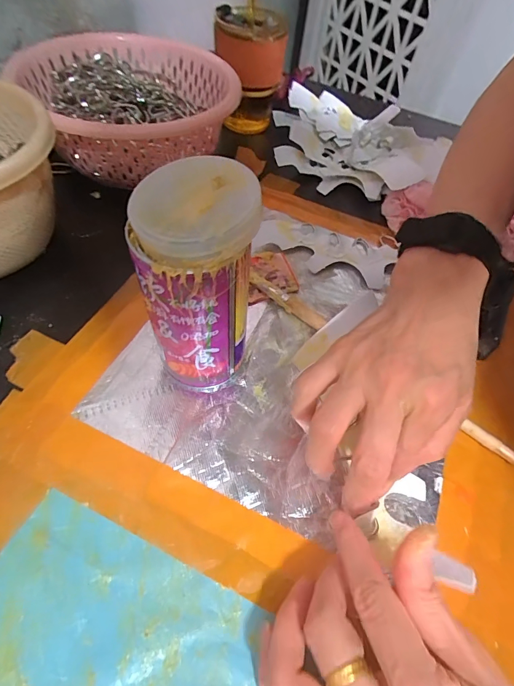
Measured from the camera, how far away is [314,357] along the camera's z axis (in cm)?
29.6

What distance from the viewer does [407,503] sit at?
0.771ft

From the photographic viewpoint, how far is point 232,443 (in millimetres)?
247

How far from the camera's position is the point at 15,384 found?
0.855 feet

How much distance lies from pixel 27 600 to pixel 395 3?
912 mm

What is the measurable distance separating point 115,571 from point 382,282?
31.0cm

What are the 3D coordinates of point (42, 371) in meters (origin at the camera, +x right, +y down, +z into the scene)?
(-0.159, 0.021, 0.270)

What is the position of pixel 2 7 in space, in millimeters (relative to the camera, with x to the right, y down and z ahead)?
(-250, -330, 359)

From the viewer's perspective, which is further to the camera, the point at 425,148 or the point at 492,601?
the point at 425,148

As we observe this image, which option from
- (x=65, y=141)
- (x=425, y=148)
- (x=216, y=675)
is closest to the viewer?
(x=216, y=675)

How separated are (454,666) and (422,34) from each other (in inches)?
32.45

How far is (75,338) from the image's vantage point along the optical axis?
29.0cm

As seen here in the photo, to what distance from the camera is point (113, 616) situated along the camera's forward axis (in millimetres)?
189

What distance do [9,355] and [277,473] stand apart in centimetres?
21.6

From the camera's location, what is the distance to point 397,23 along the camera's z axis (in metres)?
0.640

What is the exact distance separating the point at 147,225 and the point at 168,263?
21 millimetres

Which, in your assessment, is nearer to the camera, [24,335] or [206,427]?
[206,427]

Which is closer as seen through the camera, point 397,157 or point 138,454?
point 138,454

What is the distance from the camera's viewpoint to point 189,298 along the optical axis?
0.192 m

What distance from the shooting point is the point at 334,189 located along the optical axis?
0.442m

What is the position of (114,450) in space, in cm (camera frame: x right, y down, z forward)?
(-9.3, 7.0, 23.6)

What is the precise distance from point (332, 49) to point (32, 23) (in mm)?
592

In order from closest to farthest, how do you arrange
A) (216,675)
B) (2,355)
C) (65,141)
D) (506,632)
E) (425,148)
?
(216,675) < (506,632) < (2,355) < (65,141) < (425,148)
